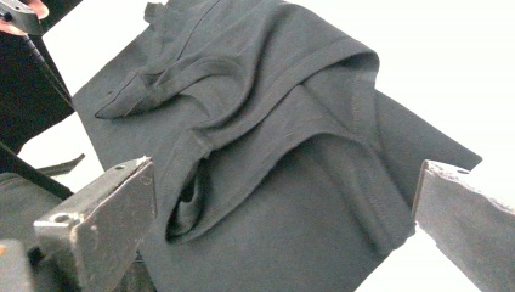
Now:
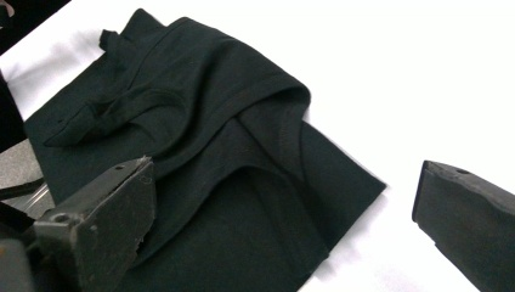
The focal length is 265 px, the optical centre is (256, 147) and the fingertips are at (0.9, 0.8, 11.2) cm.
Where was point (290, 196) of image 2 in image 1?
[371, 166]
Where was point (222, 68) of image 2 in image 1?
[284, 33]
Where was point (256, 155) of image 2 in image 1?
[331, 121]
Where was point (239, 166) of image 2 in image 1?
[313, 133]
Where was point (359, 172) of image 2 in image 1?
[449, 143]
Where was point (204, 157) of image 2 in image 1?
[267, 126]
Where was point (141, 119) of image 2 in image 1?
[192, 90]
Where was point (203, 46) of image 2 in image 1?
[261, 10]
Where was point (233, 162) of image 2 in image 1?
[305, 129]
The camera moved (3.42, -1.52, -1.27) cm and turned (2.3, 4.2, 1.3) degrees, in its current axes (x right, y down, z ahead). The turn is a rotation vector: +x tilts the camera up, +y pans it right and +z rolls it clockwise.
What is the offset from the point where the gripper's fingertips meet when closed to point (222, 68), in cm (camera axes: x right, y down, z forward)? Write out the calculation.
Match in image 1: (284, 33)
Lens distortion: small
With the camera's turn undone = (284, 33) rotated by (-2.3, -4.2, -1.3) degrees = (262, 46)
Disparity in x = 262 - 222 = 40 px
Pixels from centre = 262 - 256 = 6 px
Depth = (focal length * move right - pixels from centre * move ahead) / disparity = (265 * 3.42 - 6 * (-1.27)) / 40 = (906.3 - (-7.62)) / 40 = 913.92 / 40 = 22.8 cm
Right of the camera = (x - centre x) * depth / focal length = (222 - 256) * 22.8 / 265 = -2.9 cm
Down from the camera = (y - centre y) * depth / focal length = (68 - 147) * 22.8 / 265 = -6.8 cm
Offset = (right, down, depth) - fingertips = (-2.9, -6.8, 22.8) - (0.9, 0.8, 11.2) = (-3.8, -7.6, 11.6) cm
Between the fingers? no
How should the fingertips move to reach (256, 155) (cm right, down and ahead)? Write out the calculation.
Match in image 1: (331, 121)
Lens distortion: small
With the camera's turn undone = (331, 121) rotated by (-2.3, -4.2, -1.3) degrees = (310, 131)
Disparity in x = 310 - 256 = 54 px
Pixels from centre = 310 - 256 = 54 px
Depth = (focal length * move right - pixels from centre * move ahead) / disparity = (265 * 3.42 - 54 * (-1.27)) / 54 = (906.3 - (-68.58)) / 54 = 974.88 / 54 = 18.1 cm
Right of the camera = (x - centre x) * depth / focal length = (256 - 256) * 18.1 / 265 = 0.0 cm
Down from the camera = (y - centre y) * depth / focal length = (155 - 147) * 18.1 / 265 = 0.5 cm
Offset = (right, down, depth) - fingertips = (0.0, 0.5, 18.1) - (0.9, 0.8, 11.2) = (-0.9, -0.3, 6.9) cm
Between the fingers? no
